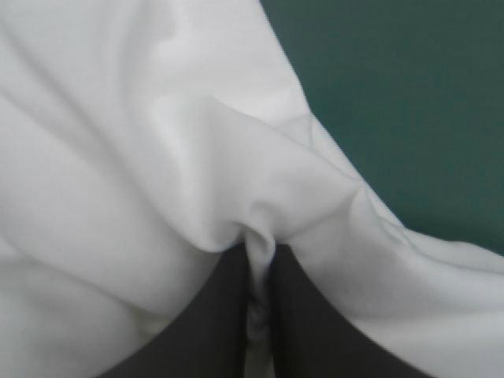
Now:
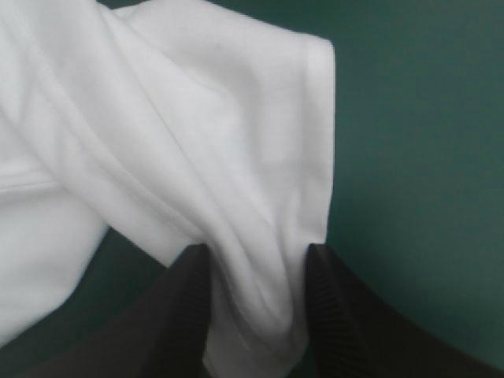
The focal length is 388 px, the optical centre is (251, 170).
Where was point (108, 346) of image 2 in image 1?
on the gripper
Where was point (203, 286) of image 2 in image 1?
on the gripper
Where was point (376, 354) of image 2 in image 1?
on the gripper
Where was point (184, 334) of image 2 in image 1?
on the gripper
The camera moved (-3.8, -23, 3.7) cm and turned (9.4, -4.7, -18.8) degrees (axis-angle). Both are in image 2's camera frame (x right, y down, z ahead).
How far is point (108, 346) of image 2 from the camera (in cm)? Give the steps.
In image 1: it moves with the camera, so can't triangulate
Depth ≈ 6.8 cm
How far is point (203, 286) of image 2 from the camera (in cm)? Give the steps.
In image 1: it moves with the camera, so can't triangulate
Depth ≈ 10.7 cm
